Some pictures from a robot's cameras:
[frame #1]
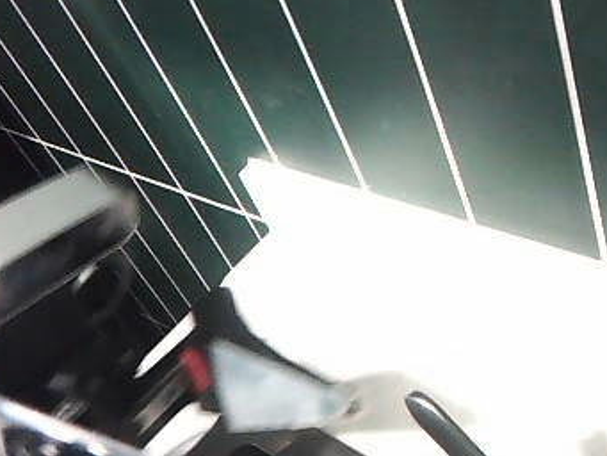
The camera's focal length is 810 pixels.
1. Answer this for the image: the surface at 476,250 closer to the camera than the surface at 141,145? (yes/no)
Yes.
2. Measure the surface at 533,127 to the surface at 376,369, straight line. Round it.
Around 17cm.
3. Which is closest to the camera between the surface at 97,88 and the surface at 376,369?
The surface at 376,369.
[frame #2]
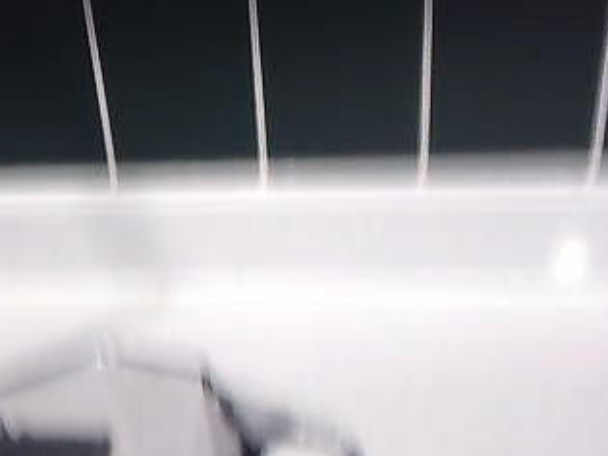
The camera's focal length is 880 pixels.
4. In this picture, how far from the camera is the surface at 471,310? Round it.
Around 44cm.
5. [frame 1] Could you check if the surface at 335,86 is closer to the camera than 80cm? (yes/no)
Yes.
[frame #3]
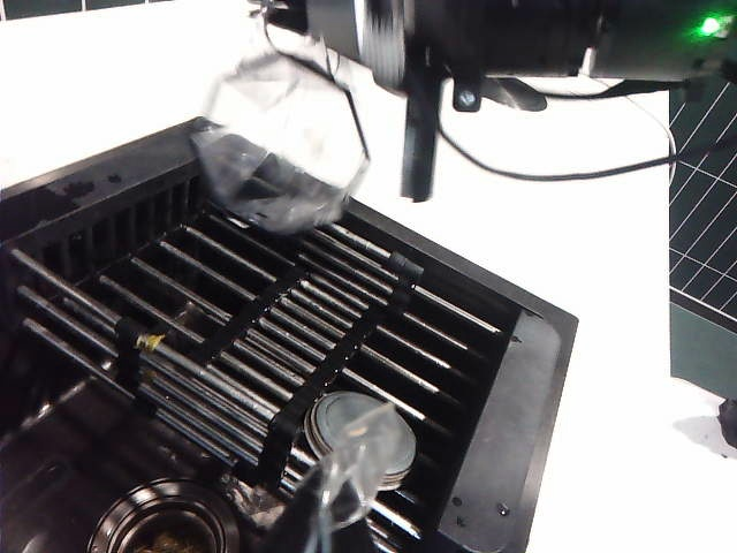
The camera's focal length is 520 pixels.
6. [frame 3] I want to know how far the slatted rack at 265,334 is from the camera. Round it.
Around 43cm.
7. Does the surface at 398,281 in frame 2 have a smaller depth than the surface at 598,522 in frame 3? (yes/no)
No.
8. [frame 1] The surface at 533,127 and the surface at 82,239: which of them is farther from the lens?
The surface at 533,127.
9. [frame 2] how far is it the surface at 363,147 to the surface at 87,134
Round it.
Around 14cm.
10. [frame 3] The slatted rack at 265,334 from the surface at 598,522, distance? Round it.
Around 27cm.
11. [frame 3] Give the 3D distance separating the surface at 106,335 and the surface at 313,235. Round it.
Around 19cm.
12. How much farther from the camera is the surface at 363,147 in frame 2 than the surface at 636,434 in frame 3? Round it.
6cm.
